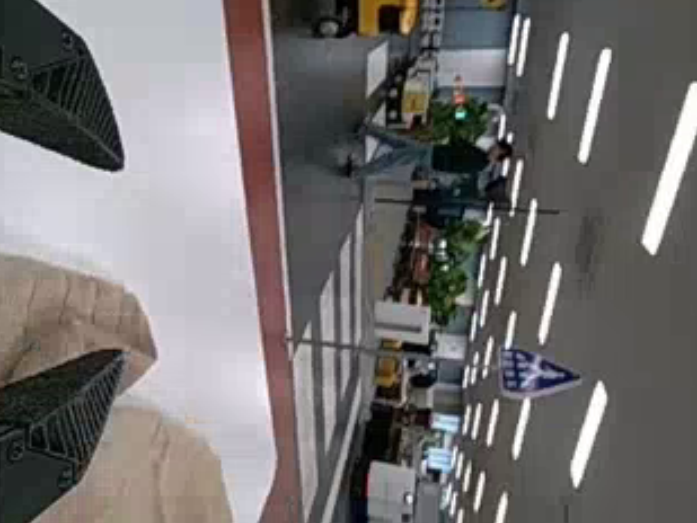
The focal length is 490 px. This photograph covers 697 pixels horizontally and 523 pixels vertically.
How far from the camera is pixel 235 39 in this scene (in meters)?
2.439

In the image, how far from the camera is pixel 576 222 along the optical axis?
20.528ft

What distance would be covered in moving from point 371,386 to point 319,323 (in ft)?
14.525

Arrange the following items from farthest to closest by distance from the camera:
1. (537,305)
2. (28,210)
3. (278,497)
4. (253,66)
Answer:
(537,305) > (278,497) > (253,66) > (28,210)

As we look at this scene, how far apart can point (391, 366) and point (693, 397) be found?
6261mm

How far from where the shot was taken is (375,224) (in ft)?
26.225

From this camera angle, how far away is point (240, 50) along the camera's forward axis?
2.494 meters

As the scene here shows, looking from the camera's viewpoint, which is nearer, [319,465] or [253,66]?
[253,66]

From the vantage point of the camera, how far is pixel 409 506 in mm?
7833

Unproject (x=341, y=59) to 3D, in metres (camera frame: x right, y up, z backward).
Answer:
(-0.077, 2.001, -4.833)

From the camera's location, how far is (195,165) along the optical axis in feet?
1.637

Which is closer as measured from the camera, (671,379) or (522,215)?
(671,379)

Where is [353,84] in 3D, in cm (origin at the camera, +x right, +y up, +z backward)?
(3.9, 199.7, -552.0)

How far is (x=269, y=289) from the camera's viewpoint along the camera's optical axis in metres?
3.253

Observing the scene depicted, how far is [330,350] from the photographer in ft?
17.931

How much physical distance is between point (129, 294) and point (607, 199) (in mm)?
5633

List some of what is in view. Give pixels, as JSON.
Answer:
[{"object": "towel", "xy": [39, 307]}]

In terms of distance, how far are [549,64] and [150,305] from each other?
31.706 feet
